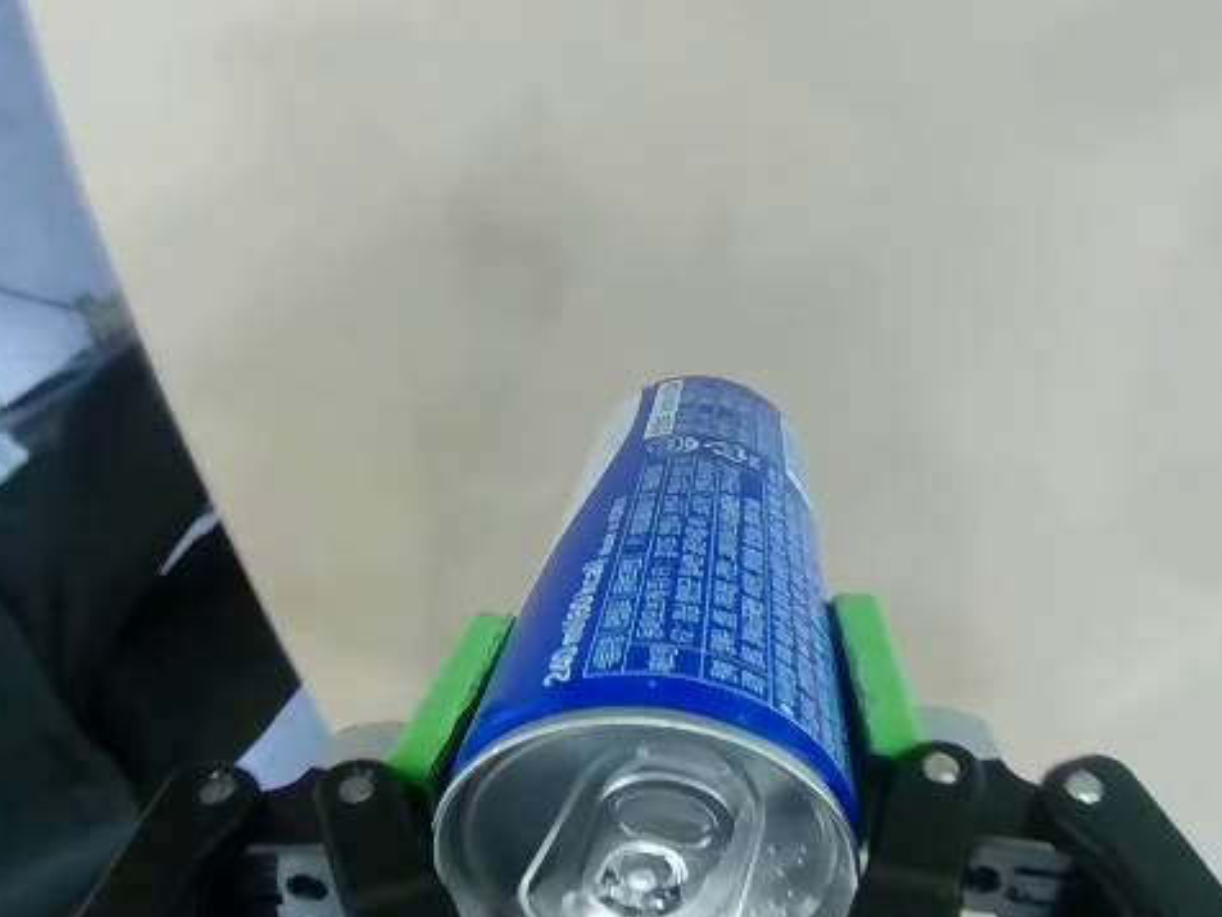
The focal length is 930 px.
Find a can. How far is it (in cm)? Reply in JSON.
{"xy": [645, 812], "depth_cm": 9.8}
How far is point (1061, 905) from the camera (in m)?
0.087
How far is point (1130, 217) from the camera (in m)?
0.372
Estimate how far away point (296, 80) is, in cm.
43.1
